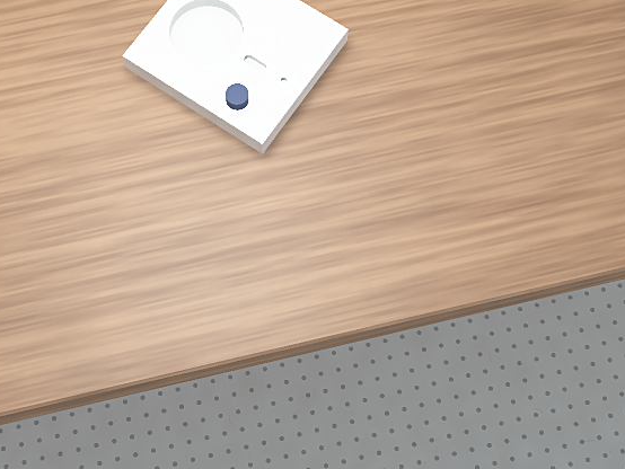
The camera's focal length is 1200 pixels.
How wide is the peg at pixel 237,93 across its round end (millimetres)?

17 millimetres

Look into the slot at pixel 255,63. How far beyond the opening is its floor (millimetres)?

5 millimetres

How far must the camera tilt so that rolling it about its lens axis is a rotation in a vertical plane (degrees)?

71 degrees

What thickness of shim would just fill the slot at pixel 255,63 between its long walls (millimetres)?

7 millimetres

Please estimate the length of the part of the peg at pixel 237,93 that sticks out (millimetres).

9 millimetres

